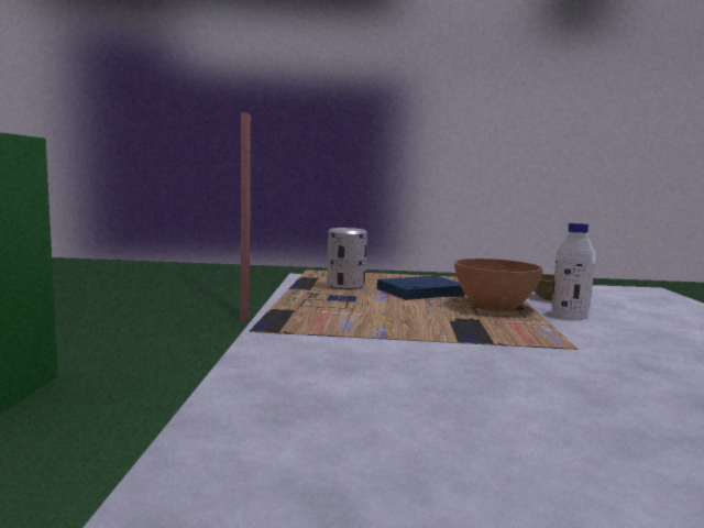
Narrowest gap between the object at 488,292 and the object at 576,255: 1.8 cm
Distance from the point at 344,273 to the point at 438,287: 17.4 cm
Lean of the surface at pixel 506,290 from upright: 26 deg
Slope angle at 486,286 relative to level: 67 deg
